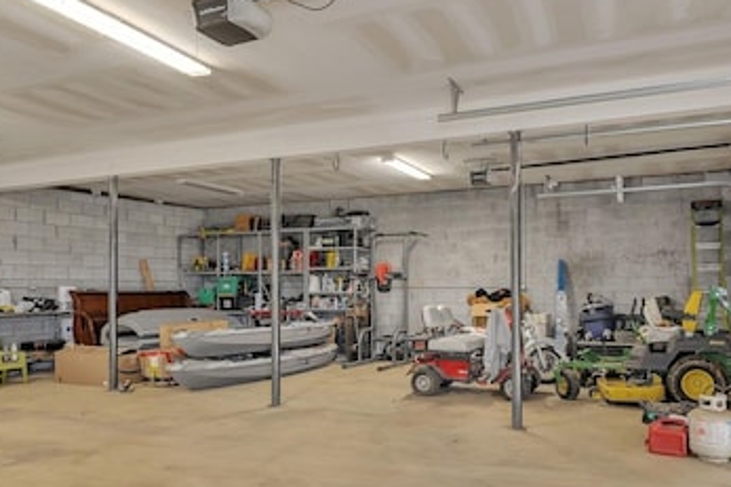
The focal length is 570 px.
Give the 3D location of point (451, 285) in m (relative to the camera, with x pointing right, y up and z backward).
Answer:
(1.50, -0.73, -9.58)

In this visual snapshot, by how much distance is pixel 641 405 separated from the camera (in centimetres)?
567

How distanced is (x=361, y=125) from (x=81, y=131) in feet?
10.4

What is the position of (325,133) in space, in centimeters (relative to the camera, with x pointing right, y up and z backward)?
(-39, 114, -629)

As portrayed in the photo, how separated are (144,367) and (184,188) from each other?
10.4 feet

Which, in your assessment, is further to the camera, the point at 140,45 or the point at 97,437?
the point at 97,437

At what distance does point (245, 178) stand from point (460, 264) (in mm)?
3674

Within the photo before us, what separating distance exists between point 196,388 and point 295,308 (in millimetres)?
2977

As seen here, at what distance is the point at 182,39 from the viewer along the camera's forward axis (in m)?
4.31

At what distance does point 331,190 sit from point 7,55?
562cm

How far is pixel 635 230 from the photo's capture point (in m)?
8.22

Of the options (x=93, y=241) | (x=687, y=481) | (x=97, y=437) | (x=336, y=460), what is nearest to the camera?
(x=687, y=481)

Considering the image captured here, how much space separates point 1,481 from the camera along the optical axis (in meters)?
3.89

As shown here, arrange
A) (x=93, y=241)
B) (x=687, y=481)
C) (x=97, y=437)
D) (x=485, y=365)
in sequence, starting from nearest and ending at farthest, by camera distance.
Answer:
(x=687, y=481)
(x=97, y=437)
(x=485, y=365)
(x=93, y=241)

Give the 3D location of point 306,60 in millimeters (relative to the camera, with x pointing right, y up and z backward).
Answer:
(-422, 1380, -4568)

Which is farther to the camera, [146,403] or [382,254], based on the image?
[382,254]

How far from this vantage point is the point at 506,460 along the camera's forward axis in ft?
13.1

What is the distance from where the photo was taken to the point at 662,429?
4.04 metres

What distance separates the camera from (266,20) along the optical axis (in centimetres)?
345

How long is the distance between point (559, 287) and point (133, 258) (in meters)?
7.41

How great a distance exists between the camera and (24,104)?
19.2ft

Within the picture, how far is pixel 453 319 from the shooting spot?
28.7 ft

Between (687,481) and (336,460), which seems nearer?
(687,481)
